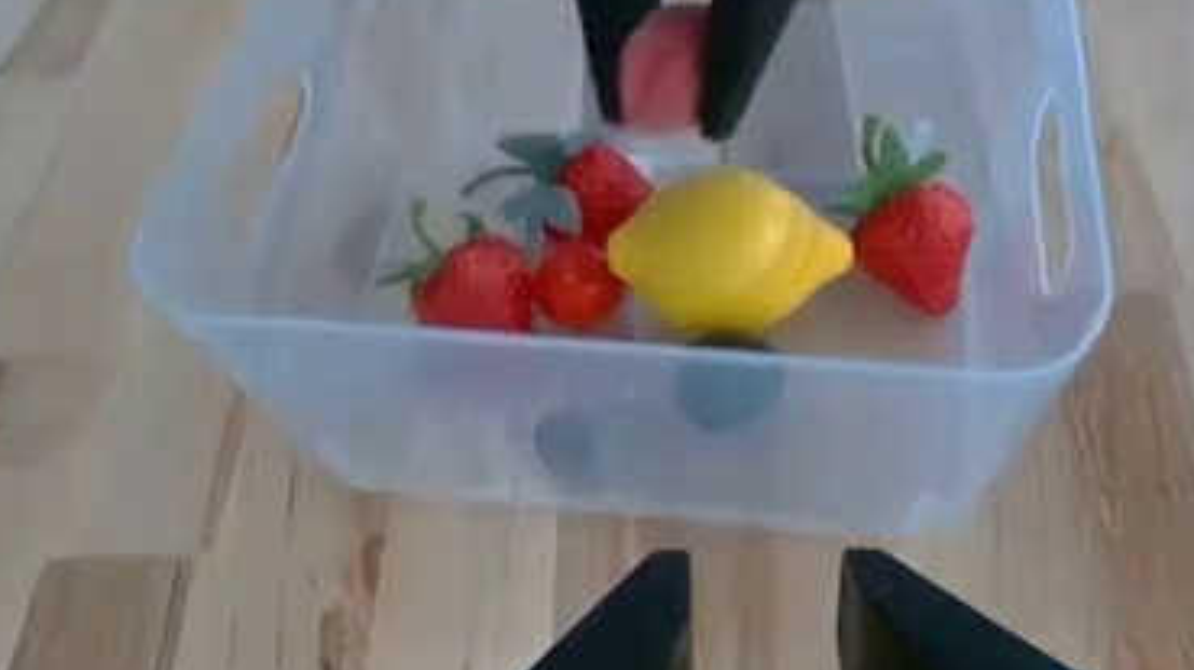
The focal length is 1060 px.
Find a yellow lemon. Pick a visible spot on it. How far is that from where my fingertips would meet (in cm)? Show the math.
Where the fingertips would meet: at (783, 596), depth ≈ 10.9 cm
Yellow lemon: at (729, 250), depth ≈ 26.7 cm
Forward = object depth − fingertip depth = 26.7 − 10.9 = 15.8 cm
Right of the fingertips ≈ 0.2 cm
Down from the fingertips ≈ -6.0 cm
Total distance = √(forward² + right² + down²) = √(15.8² + 0.2² + (-6.0)²) = 16.9 cm
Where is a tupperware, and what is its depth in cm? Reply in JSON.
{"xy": [406, 59], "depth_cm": 34.0}
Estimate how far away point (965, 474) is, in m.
0.236
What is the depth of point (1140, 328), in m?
0.296
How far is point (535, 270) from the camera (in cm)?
29.1
